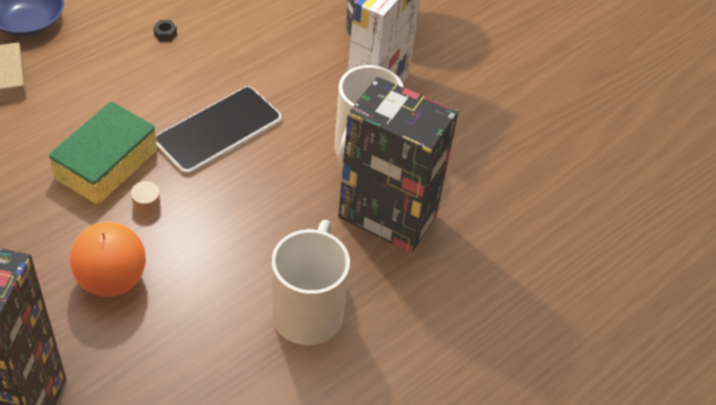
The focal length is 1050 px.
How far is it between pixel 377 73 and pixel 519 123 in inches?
7.83

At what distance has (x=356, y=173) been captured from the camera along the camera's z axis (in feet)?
3.536

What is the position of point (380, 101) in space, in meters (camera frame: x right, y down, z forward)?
(0.022, -0.099, 1.032)

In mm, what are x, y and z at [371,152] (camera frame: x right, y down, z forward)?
(13, -50, 1043)

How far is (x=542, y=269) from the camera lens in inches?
44.33

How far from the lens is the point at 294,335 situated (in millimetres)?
1038

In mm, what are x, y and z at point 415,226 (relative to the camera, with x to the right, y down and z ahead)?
(59, 24, 1090)

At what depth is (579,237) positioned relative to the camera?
1157 mm

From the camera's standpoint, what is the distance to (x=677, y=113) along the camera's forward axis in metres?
1.286

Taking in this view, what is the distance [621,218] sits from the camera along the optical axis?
3.862ft

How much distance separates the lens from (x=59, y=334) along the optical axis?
3.391ft

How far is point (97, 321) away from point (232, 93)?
337mm

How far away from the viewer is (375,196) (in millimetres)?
1089

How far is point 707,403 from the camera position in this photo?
40.94 inches
